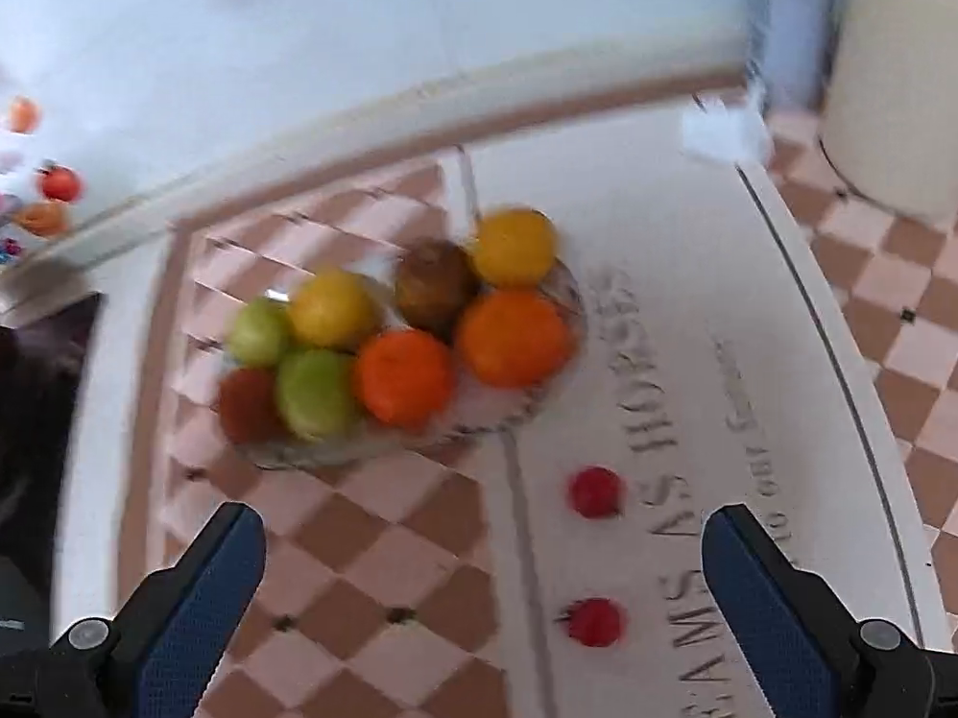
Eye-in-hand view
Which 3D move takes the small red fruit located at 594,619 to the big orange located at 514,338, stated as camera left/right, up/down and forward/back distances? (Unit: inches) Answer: Left: 1.6 inches, up: 6.1 inches, forward: 2.4 inches.
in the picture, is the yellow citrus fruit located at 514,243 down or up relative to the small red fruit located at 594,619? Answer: Up.
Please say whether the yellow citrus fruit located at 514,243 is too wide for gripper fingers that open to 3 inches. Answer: No.
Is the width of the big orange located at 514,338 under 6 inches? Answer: Yes.
